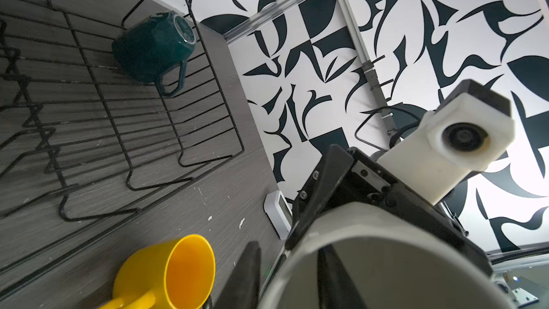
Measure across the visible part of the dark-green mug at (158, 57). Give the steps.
True size ≈ 12.8 cm
Opposite edges: (128, 76), (194, 35)
Size in pixels = √((194 − 128)² + (76 − 35)²) = 78 px
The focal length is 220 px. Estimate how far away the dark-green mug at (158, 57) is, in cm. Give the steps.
Distance = focal length × true size / size in pixels = 220 × 12.8 / 78 = 36.1 cm
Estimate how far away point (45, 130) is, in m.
0.239
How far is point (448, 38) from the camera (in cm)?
69.4
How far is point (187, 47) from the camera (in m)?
0.360
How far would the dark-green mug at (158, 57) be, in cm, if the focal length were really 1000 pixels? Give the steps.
Distance = focal length × true size / size in pixels = 1000 × 12.8 / 78 = 164.1 cm
